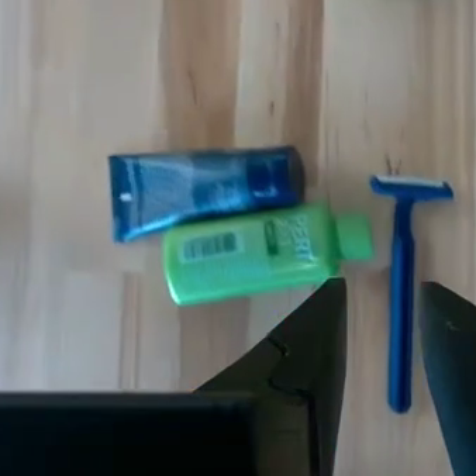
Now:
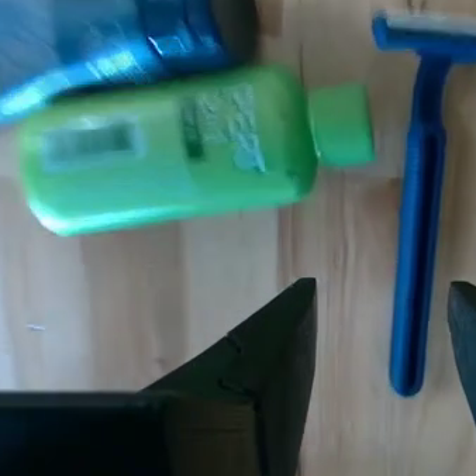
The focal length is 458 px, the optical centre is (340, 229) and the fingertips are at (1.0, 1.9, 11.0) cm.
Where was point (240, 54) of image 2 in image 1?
[297, 197]
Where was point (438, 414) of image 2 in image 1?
[426, 426]
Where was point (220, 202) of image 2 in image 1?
[283, 281]
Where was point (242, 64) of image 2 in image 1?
[298, 202]
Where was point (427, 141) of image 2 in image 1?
[404, 246]
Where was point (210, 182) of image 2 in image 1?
[279, 268]
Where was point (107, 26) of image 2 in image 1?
[227, 182]
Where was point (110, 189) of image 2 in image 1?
[219, 273]
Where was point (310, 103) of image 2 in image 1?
[338, 223]
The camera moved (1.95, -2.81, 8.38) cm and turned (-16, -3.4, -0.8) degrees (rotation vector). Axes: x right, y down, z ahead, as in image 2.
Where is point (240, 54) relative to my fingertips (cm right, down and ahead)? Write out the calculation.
Match in image 1: (297, 197)
Lens distortion: small
Without the rotation = (297, 197) rotated by (16, 3.4, 0.8) degrees = (324, 62)
Shift in x = 324 - 240 = 84 px
Pixels from centre = 324 - 340 = -16 px
Depth = (focal length * move right - pixels from centre * move ahead) / shift = (458 * 1.95 - (-16) * 8.38) / 84 = (893.1 - (-134.08)) / 84 = 1027.18 / 84 = 12.2 cm
Right of the camera = (x - centre x) * depth / focal length = (240 - 340) * 12.2 / 458 = -2.7 cm
Down from the camera = (y - centre y) * depth / focal length = (54 - 229) * 12.2 / 458 = -4.7 cm
From the fingertips = (right, down, depth) - fingertips = (-2.7, -4.7, 12.2) - (1.0, 1.9, 11.0) = (-3.7, -6.6, 1.2) cm
Between the fingers? no
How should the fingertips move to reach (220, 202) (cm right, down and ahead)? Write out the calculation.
Match in image 1: (283, 281)
Lens distortion: small
Without the rotation = (283, 281) rotated by (16, 3.4, 0.8) degrees = (310, 152)
Shift in x = 310 - 220 = 90 px
Pixels from centre = 310 - 340 = -30 px
Depth = (focal length * move right - pixels from centre * move ahead) / shift = (458 * 1.95 - (-30) * 8.38) / 90 = (893.1 - (-251.4)) / 90 = 1144.5 / 90 = 12.7 cm
Right of the camera = (x - centre x) * depth / focal length = (220 - 340) * 12.7 / 458 = -3.3 cm
Down from the camera = (y - centre y) * depth / focal length = (202 - 229) * 12.7 / 458 = -0.7 cm
From the fingertips = (right, down, depth) - fingertips = (-3.3, -0.7, 12.7) - (1.0, 1.9, 11.0) = (-4.3, -2.6, 1.7) cm
Between the fingers? no
